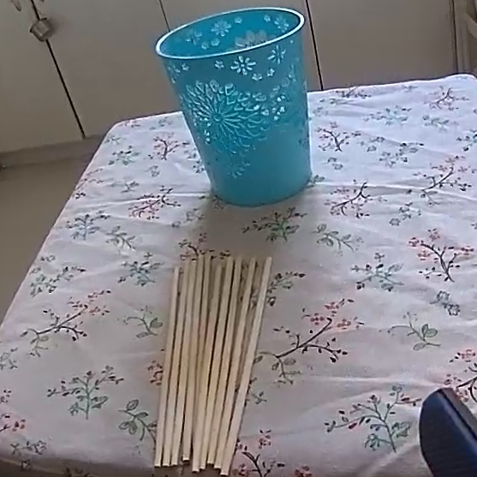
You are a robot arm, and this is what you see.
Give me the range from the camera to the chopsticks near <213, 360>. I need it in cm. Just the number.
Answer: 36.3
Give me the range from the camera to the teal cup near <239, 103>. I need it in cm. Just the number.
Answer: 42.1
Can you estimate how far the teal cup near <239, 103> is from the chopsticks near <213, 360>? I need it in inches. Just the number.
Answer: 8.1
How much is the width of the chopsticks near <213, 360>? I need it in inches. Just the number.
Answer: 2.6
